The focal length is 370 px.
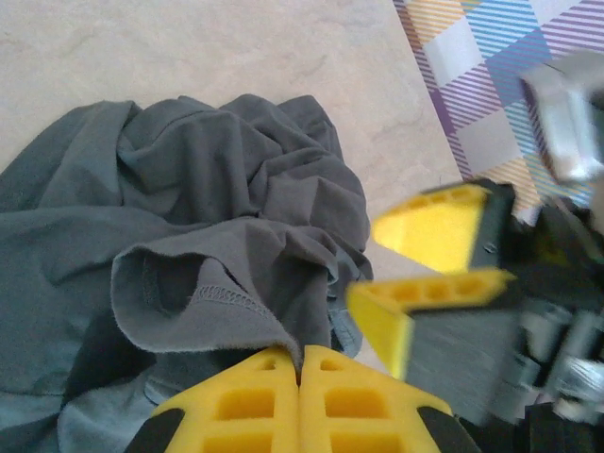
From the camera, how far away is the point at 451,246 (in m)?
0.21

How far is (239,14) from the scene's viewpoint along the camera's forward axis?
1.319 ft

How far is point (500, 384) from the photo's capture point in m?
0.13

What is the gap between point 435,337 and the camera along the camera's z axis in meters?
0.13

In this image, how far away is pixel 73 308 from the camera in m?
0.20

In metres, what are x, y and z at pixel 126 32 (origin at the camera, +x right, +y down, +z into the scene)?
(-0.145, -0.167, 0.314)

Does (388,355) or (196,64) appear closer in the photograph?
(388,355)

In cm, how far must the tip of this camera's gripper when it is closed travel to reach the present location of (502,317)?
7.0

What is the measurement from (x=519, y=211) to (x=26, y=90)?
2.279ft

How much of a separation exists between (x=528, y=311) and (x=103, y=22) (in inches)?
14.08

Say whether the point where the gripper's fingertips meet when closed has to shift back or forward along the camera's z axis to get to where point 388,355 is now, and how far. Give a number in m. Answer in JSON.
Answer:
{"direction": "forward", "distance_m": 0.051}

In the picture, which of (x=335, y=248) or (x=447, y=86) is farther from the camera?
(x=447, y=86)

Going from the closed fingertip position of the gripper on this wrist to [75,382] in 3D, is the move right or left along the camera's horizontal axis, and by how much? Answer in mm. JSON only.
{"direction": "left", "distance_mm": 120}

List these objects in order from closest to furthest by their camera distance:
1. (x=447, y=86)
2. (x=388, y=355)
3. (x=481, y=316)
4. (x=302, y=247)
(x=481, y=316) < (x=388, y=355) < (x=302, y=247) < (x=447, y=86)

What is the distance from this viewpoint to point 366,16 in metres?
0.57

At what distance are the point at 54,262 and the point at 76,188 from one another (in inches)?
1.83

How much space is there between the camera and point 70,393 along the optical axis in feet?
0.64

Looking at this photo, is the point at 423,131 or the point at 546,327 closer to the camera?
the point at 546,327

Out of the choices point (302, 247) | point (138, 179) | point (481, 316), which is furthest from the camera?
point (138, 179)

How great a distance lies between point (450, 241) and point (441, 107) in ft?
1.89

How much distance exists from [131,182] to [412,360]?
0.659 ft

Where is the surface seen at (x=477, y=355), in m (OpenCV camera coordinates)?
(0.063, 0.044, 0.127)

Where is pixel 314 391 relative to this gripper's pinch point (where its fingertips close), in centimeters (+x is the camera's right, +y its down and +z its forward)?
(0.3, -0.5, -2.5)

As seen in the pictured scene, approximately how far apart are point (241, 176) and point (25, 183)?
0.14m

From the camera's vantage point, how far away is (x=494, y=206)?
0.19m

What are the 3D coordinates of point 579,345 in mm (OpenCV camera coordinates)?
(91, 38, 118)

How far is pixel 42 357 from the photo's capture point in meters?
0.19
